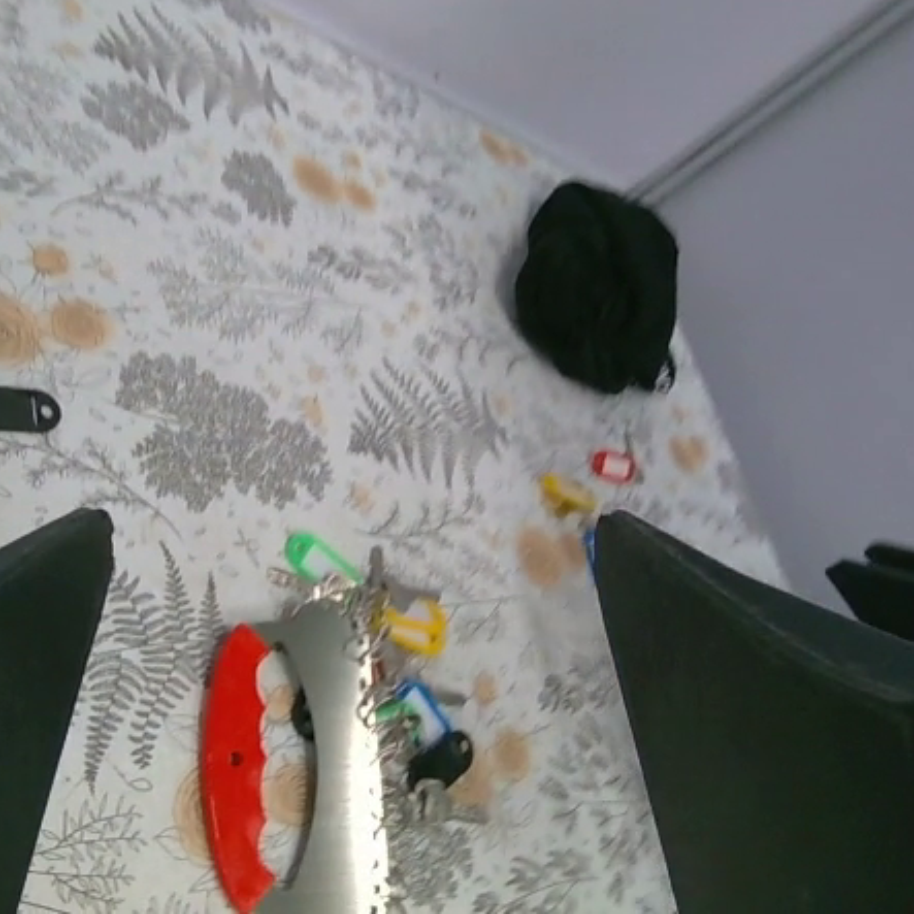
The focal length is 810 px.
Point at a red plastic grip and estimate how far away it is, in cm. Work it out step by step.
Position in the image: (232, 758)
Endpoints: (201, 769), (262, 769)
Size in pixels = 262 - 201 = 61 px
Actual size ≈ 2.7 cm
Distance from the camera = focal length * actual size / size in pixels = 810 * 2.7 / 61 = 35.9 cm
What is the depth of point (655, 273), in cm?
73.1
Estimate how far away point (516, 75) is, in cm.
80.2
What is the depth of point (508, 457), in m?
0.58
